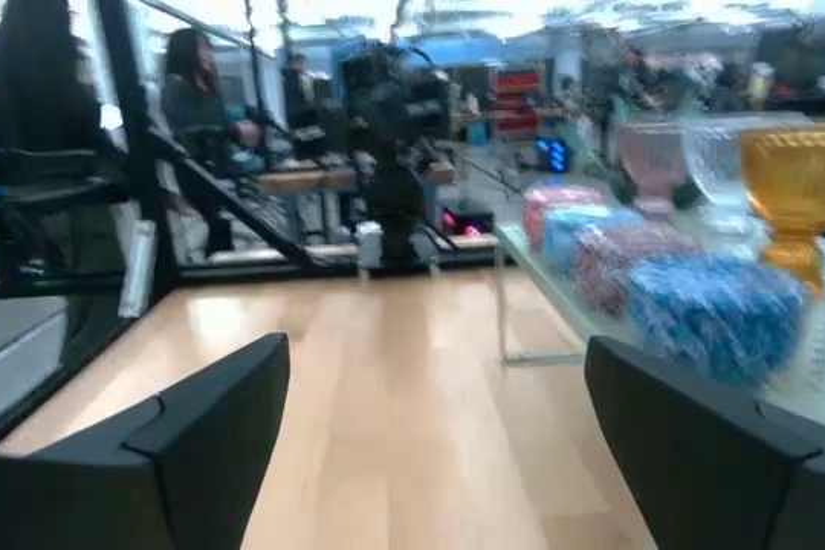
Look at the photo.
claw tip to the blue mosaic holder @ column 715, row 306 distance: 12.2 centimetres.
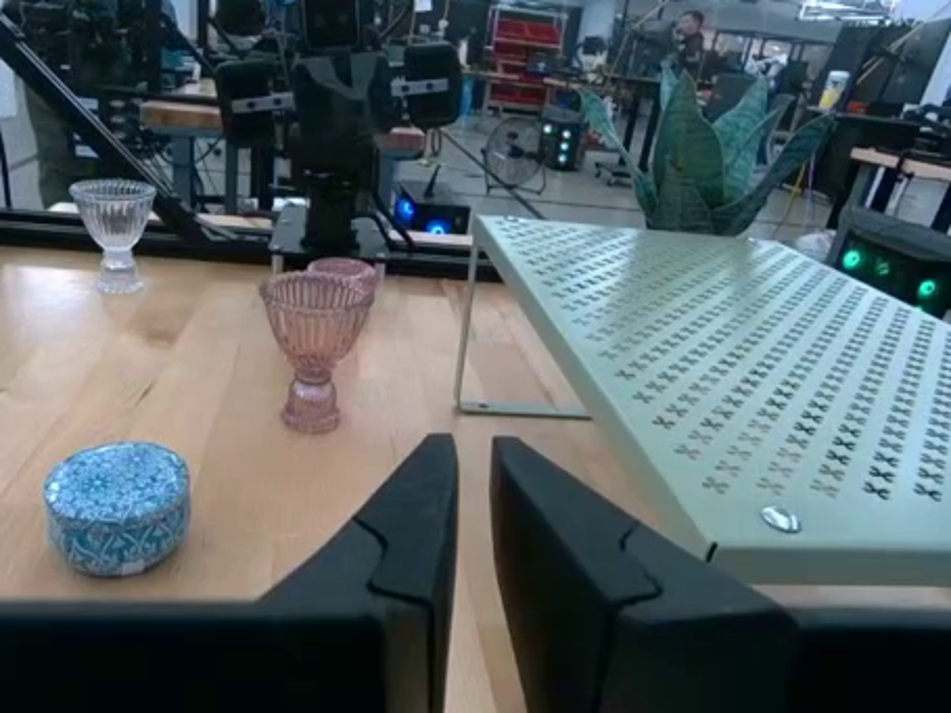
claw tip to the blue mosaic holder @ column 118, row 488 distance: 23.3 centimetres.
